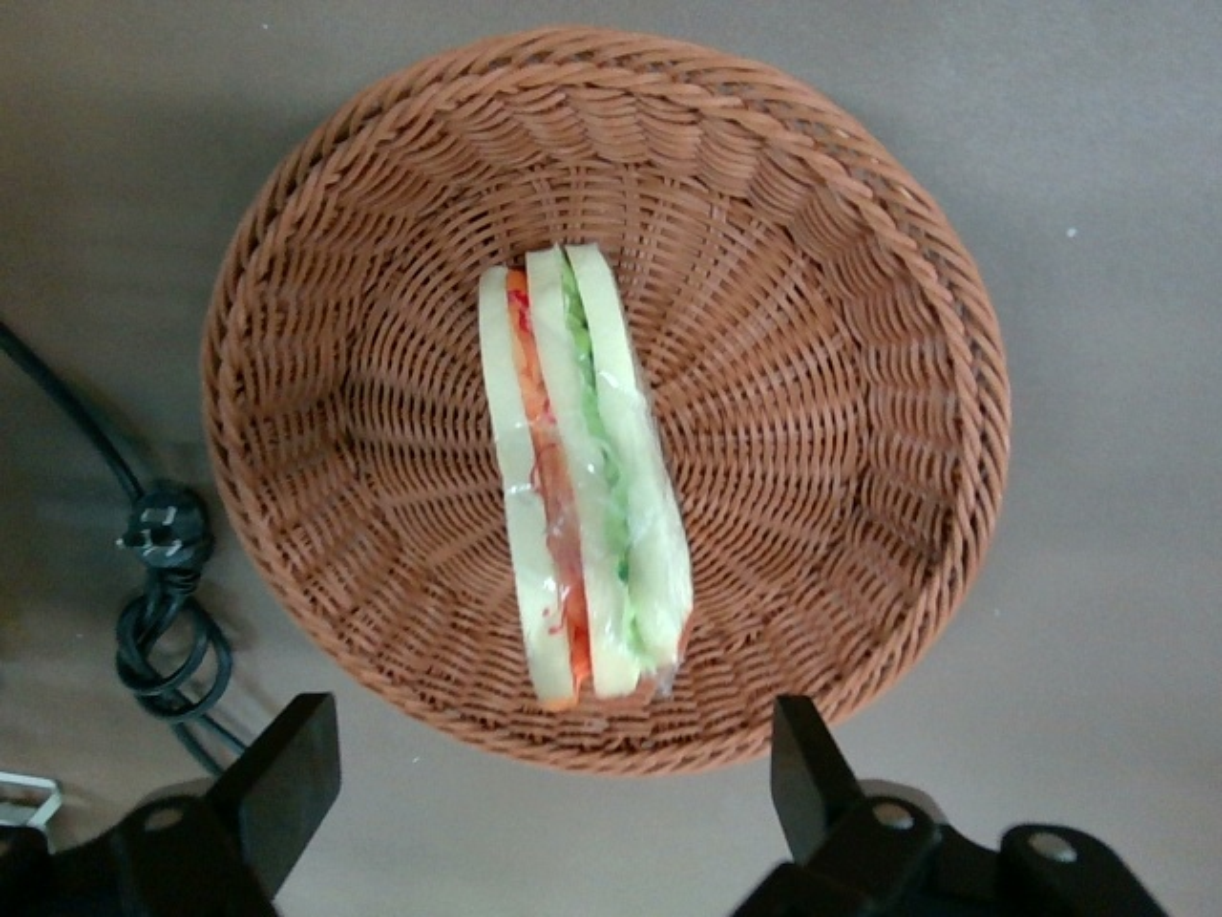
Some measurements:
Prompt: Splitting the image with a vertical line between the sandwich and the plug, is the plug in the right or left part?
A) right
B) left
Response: B)

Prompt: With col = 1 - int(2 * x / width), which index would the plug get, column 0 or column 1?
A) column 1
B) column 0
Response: A)

